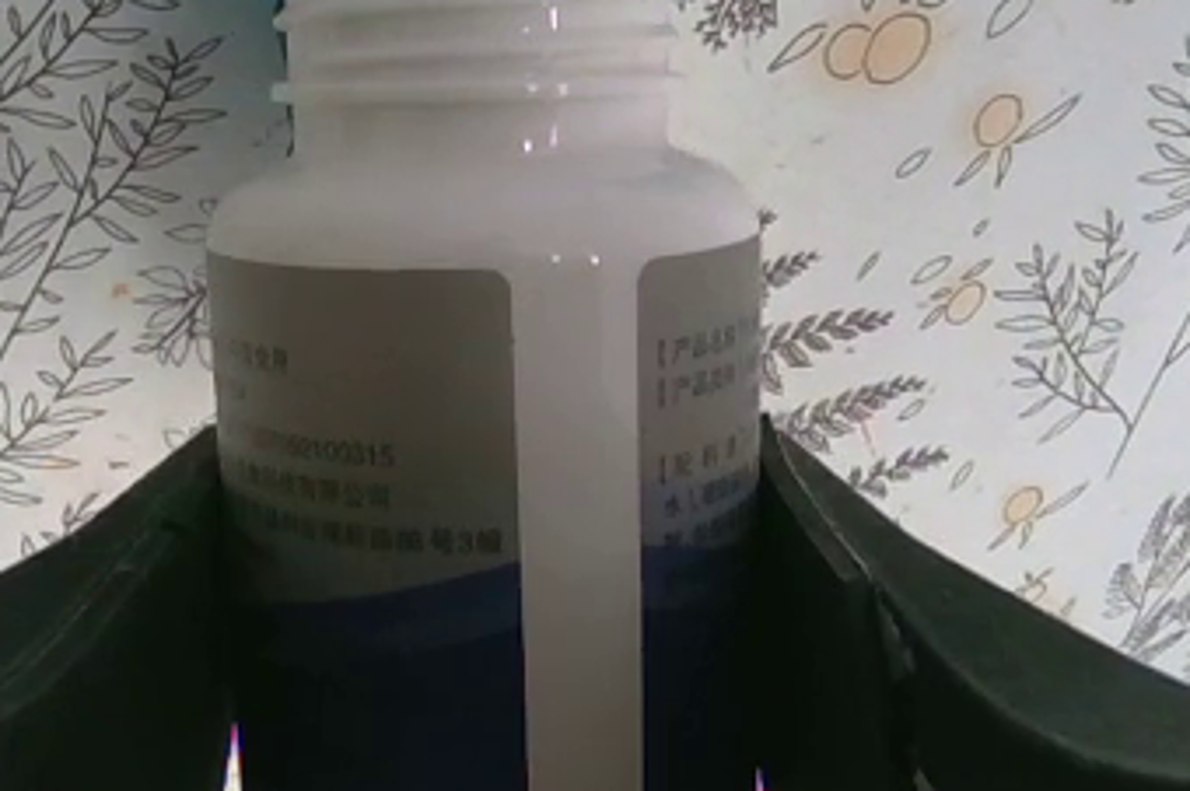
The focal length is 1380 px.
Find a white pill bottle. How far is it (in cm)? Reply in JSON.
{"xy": [484, 309], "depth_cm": 10.5}
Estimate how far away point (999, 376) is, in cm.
23.8
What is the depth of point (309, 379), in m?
0.110
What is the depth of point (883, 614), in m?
0.091
